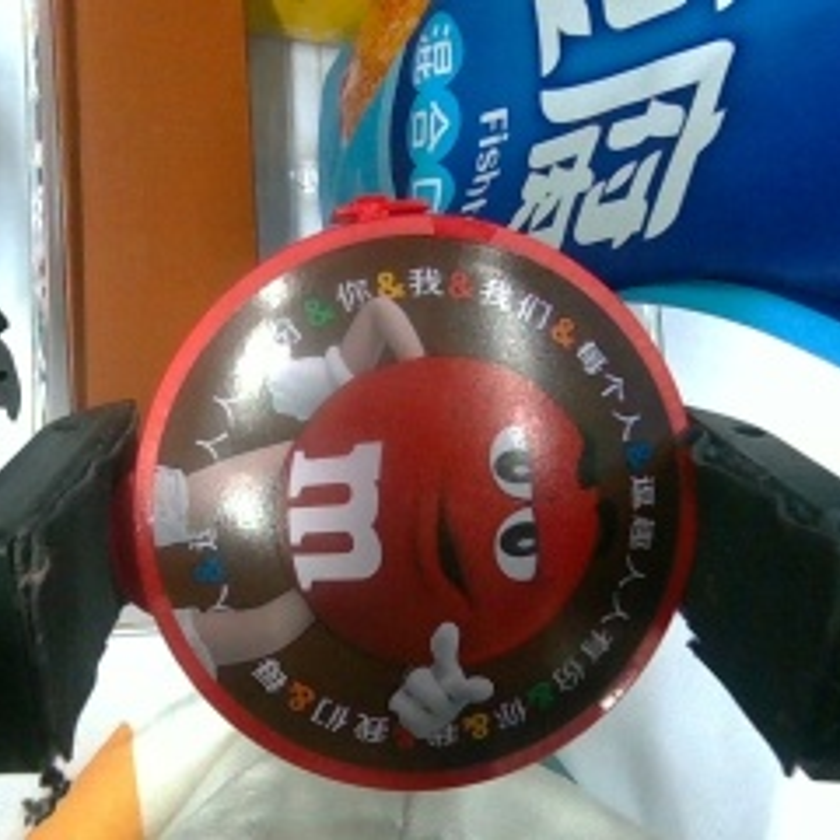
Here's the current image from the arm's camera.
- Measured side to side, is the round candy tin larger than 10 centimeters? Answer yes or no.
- No
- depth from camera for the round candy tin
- 8.7 centimeters
